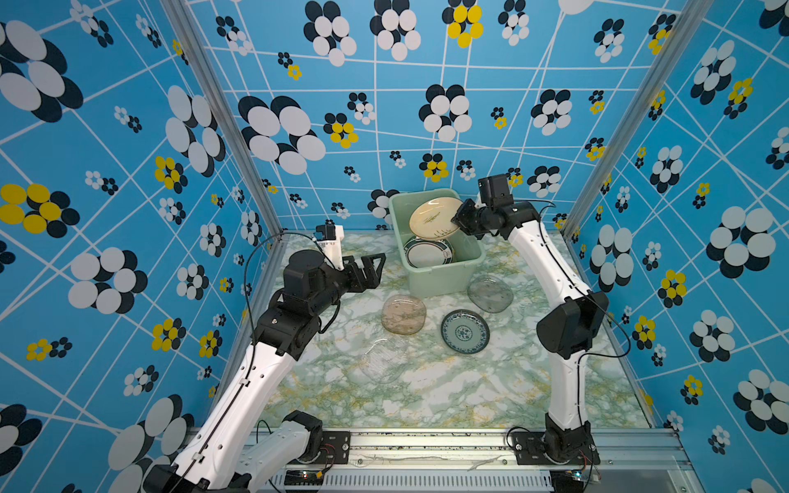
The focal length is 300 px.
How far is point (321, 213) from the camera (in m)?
1.20
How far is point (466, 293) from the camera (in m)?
1.03
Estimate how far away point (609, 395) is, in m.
0.83
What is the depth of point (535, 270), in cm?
60.1
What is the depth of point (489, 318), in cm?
98.6
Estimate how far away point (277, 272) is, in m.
1.11
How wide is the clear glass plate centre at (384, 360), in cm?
12.4
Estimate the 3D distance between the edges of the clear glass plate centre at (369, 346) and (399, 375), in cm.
12.4
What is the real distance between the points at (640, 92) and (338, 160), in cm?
90.6
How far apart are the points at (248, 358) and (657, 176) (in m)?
1.06
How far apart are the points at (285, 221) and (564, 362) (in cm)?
108.7
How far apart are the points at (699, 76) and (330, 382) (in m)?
1.20
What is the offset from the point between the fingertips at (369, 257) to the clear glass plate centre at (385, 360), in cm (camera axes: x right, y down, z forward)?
2.4, 30.4, 20.3
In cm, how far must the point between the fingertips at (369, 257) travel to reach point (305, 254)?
19.7
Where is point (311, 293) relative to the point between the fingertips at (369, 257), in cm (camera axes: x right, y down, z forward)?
-7.8, 6.2, -17.9
